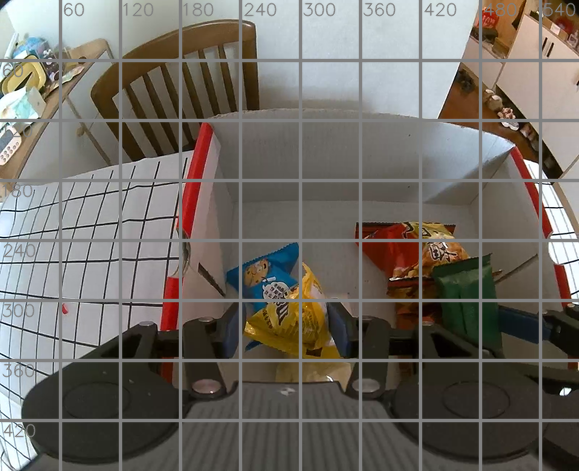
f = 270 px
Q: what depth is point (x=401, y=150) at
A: 8.1 inches from the camera.
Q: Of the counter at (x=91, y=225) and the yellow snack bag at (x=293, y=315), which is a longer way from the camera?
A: Looks like the counter.
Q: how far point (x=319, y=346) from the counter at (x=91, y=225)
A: About 11.9 inches apart.
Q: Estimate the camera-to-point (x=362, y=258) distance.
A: That's 9.7 inches.
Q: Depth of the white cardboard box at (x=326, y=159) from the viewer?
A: The white cardboard box at (x=326, y=159) sits about 8.7 inches away.
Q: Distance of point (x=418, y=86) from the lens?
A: Approximately 34.8 inches.
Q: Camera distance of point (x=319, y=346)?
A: It's about 5.4 inches away.
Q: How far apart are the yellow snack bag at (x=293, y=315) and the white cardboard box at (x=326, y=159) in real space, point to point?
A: Somewhere around 5.5 inches.
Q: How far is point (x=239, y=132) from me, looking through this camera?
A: 7.6 inches.
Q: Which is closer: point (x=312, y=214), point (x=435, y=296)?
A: Point (x=435, y=296) is closer to the camera.
